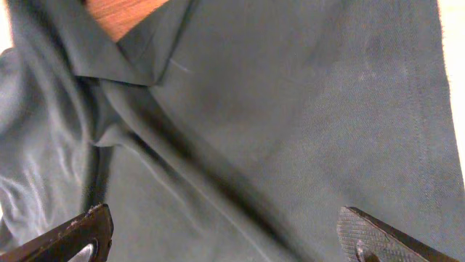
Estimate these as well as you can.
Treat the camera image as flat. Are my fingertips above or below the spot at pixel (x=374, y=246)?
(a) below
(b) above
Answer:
(b) above
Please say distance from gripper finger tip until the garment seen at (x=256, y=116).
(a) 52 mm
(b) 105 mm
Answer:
(b) 105 mm
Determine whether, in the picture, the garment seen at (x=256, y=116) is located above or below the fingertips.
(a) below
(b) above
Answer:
(b) above
